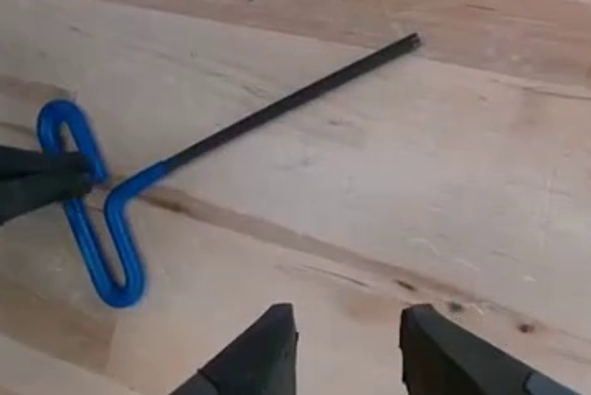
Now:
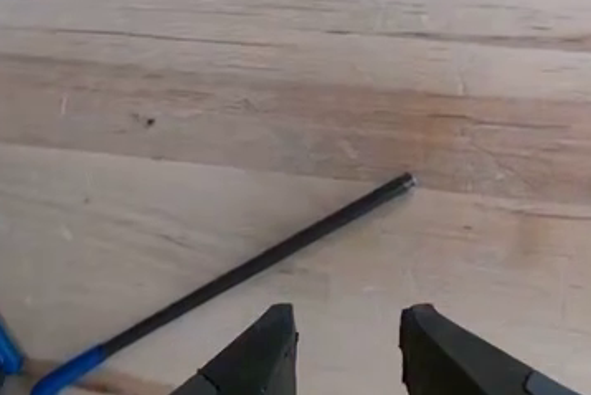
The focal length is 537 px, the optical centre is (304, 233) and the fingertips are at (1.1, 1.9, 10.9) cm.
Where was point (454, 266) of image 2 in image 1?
[466, 129]
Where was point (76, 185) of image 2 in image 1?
[188, 44]
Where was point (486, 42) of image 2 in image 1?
out of view
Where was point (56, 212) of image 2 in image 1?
[168, 63]
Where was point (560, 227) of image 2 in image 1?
[559, 104]
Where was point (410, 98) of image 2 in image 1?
out of view
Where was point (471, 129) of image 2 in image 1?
[495, 19]
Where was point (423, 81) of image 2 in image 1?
out of view
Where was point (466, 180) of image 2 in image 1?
[486, 60]
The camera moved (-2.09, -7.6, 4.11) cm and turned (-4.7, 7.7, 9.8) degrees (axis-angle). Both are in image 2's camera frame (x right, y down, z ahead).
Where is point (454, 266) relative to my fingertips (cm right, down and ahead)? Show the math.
Same point in image 1: (466, 129)
Lens distortion: small
Without the rotation = (466, 129) rotated by (4.7, -7.7, -9.8) degrees = (369, 66)
Parallax in y = 66 − 266 = -200 px
Pixels from centre = 66 − 233 = -167 px
Depth = (focal length × move down − pixels from centre × move ahead) ÷ parallax = (537 × (-7.6) − (-167) × 4.11) ÷ (-200) = (-4081.2 − (-686.37)) ÷ (-200) = -3394.83 ÷ (-200) = 17.0 cm
Right of the camera = (x − centre x) × depth ÷ focal length = (454 − 304) × 17.0 ÷ 537 = 4.7 cm
Down from the camera = (y − centre y) × depth ÷ focal length = (266 − 233) × 17.0 ÷ 537 = 1.0 cm
Offset = (right, down, depth) − fingertips = (4.7, 1.0, 17.0) − (1.1, 1.9, 10.9) = (3.6, -0.9, 6.1) cm
Would closing now pinch that exact spot? no
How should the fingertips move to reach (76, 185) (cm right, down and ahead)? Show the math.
Same point in image 1: (188, 44)
Lens distortion: small
Without the rotation = (188, 44) rotated by (4.7, -7.7, -9.8) degrees = (67, 14)
Parallax in y = 14 − 185 = -171 px
Pixels from centre = 14 − 233 = -219 px
Depth = (focal length × move down − pixels from centre × move ahead) ÷ parallax = (537 × (-7.6) − (-219) × 4.11) ÷ (-171) = (-4081.2 − (-900.09)) ÷ (-171) = -3181.11 ÷ (-171) = 18.6 cm
Right of the camera = (x − centre x) × depth ÷ focal length = (76 − 304) × 18.6 ÷ 537 = -7.9 cm
Down from the camera = (y − centre y) × depth ÷ focal length = (185 − 233) × 18.6 ÷ 537 = -1.7 cm
Offset = (right, down, depth) − fingertips = (-7.9, -1.7, 18.6) − (1.1, 1.9, 10.9) = (-9.0, -3.6, 7.7) cm
Would closing now pinch that exact spot? no
